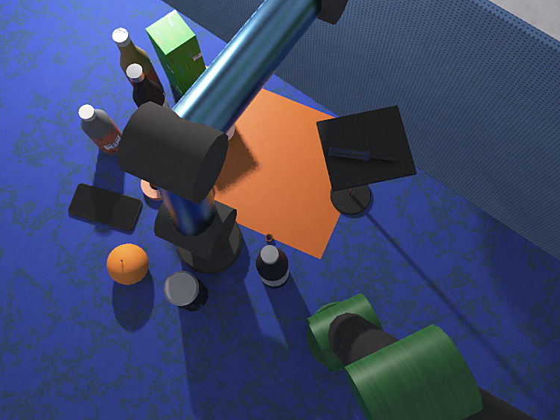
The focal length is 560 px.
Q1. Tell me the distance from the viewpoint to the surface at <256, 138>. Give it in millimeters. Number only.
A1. 1250

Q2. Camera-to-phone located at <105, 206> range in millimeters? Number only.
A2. 1211

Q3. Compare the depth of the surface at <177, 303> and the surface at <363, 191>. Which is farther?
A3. surface at <363, 191>

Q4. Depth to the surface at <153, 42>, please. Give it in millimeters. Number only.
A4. 1111

